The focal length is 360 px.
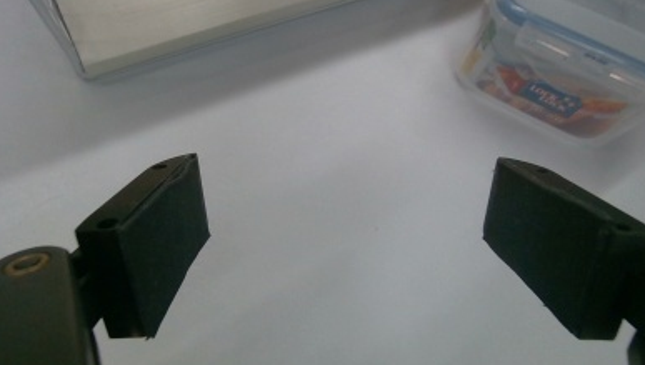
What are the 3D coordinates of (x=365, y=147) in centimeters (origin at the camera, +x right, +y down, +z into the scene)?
(2.7, -2.2, 22.5)

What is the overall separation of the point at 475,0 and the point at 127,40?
0.270 m

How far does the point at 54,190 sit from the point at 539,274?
0.707ft

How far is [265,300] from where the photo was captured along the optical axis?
17.6cm

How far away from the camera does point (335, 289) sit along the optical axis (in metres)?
0.184

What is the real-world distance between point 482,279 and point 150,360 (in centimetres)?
17.0

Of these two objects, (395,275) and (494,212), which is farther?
(395,275)

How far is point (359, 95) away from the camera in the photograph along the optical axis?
9.53 inches

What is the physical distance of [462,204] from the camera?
0.217 m

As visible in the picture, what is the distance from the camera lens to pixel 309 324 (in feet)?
0.572

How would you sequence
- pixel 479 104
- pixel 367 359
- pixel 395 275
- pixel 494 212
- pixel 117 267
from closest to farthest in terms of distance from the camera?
1. pixel 117 267
2. pixel 494 212
3. pixel 367 359
4. pixel 395 275
5. pixel 479 104

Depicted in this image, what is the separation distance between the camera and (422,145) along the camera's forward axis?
0.232m

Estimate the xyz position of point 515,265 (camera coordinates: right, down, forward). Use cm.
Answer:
(5.1, 2.2, 9.4)

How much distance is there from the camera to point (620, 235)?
6.8 cm

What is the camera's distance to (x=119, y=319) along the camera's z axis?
0.239 ft

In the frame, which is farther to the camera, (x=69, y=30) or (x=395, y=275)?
(x=69, y=30)

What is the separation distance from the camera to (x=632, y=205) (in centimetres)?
23.4

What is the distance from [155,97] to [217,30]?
0.059 metres

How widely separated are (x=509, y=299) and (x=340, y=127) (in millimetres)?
137

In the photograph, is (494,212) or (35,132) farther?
(35,132)

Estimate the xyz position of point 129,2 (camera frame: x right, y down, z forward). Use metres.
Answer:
(-0.124, -0.115, 0.231)

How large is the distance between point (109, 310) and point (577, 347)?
0.722 ft

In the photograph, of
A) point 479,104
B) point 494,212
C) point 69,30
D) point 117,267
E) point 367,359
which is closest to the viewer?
point 117,267
